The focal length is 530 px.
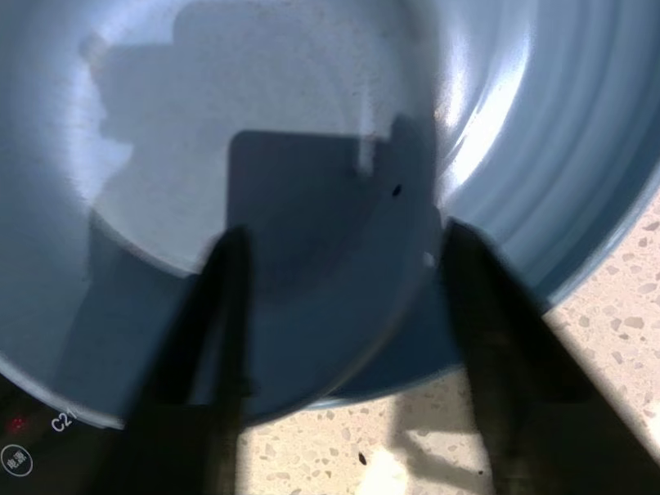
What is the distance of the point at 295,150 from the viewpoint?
151 mm

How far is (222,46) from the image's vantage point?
144 mm

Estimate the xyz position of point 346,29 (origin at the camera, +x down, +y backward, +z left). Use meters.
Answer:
(-0.057, -0.143, -0.004)

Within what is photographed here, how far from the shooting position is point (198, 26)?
14.3 cm

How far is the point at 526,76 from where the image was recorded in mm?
138

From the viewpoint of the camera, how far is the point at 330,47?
0.144 m

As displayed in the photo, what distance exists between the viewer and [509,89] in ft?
0.462

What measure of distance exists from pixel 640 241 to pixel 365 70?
0.088 metres

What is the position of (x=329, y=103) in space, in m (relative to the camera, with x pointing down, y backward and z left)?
(-0.039, -0.148, 0.000)

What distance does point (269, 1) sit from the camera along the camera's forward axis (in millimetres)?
141

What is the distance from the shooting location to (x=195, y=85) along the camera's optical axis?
148mm

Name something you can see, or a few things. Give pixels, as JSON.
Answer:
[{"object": "bowl", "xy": [144, 155]}]
